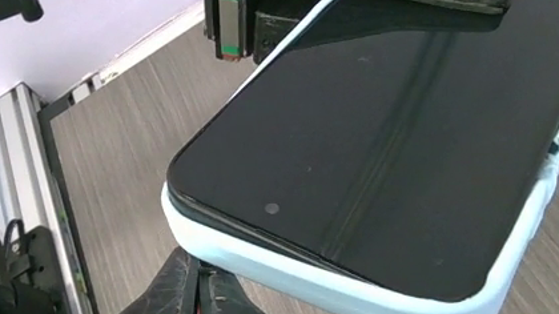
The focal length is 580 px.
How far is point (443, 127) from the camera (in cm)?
13.2
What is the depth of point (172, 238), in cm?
52.7
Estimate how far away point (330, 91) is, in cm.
14.5
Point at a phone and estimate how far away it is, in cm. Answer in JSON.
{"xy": [364, 162], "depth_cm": 12.7}
